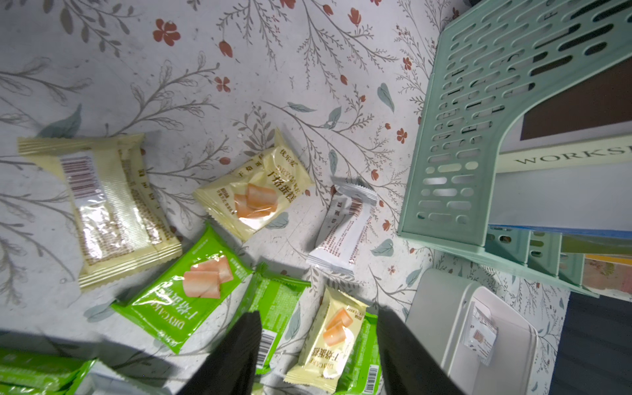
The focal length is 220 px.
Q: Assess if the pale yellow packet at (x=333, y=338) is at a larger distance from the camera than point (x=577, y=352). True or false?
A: false
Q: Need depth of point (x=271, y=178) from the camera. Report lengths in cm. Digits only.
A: 17.3
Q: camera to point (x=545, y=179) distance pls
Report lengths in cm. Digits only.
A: 19.0
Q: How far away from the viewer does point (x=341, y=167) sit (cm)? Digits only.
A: 22.5
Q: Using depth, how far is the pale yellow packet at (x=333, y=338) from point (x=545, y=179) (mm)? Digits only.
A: 226
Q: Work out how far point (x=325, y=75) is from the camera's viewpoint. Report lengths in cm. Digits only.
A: 21.5
